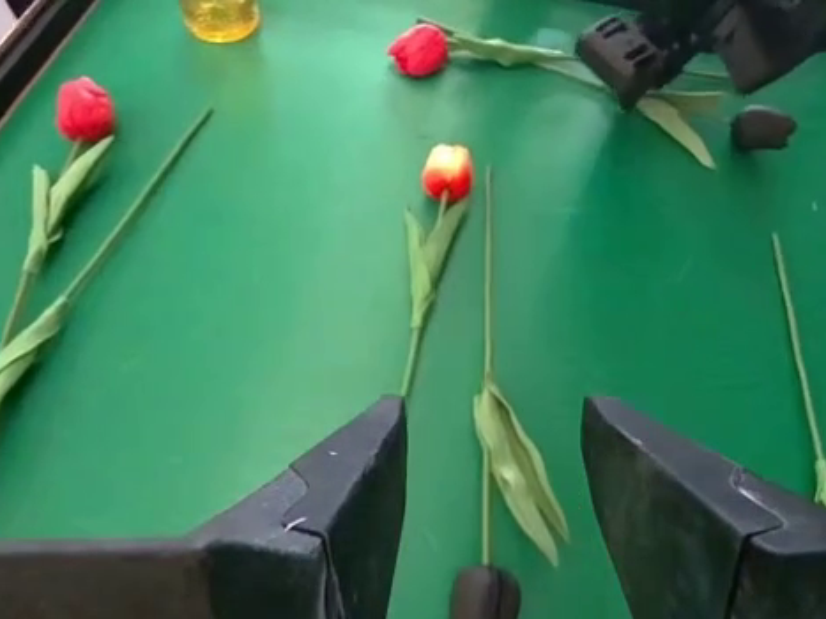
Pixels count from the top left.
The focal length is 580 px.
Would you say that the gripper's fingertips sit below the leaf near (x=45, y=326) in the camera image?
Yep.
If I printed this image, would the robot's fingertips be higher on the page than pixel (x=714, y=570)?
Yep.
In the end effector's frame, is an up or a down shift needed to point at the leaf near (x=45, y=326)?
Down.
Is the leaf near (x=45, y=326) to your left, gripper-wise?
Yep.
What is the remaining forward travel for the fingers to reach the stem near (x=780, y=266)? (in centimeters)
31.7 cm.
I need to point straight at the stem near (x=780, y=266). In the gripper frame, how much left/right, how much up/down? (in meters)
0.240 m right, 0.048 m down.
